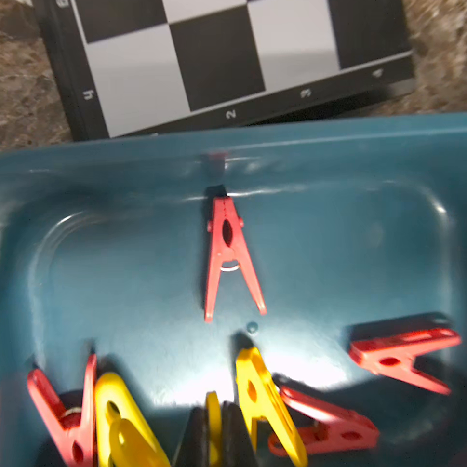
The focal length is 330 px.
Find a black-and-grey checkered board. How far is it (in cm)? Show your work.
Position in the image: (229, 30)
Opposite edges: (47, 47), (404, 15)
Apparent size = √((404 − 47)² + (47 − 15)²) = 358 px
Actual size ≈ 14.2 cm
Depth = focal length × actual size ÷ apparent size = 330 × 14.2 ÷ 358 = 13.1 cm
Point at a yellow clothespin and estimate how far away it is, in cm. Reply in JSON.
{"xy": [214, 414], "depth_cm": 9.1}
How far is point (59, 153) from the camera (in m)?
0.089
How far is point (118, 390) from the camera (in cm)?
15.3
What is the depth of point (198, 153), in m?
0.093
